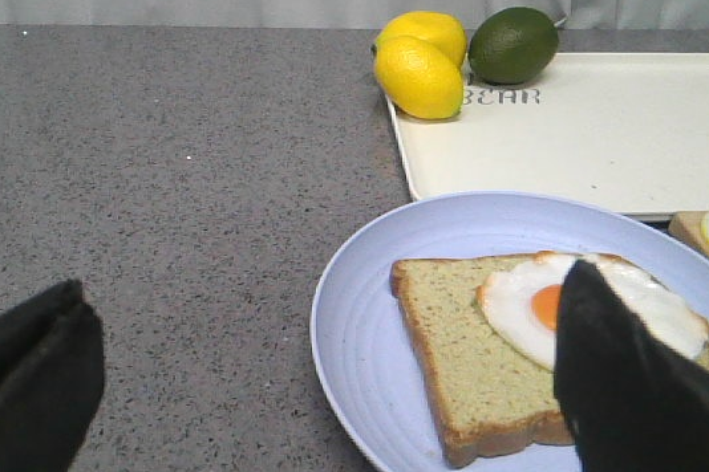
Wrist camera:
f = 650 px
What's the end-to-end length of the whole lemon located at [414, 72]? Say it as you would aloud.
eight centimetres
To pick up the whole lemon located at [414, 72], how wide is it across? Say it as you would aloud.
five centimetres
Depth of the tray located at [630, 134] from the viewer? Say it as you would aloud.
fifty-three centimetres
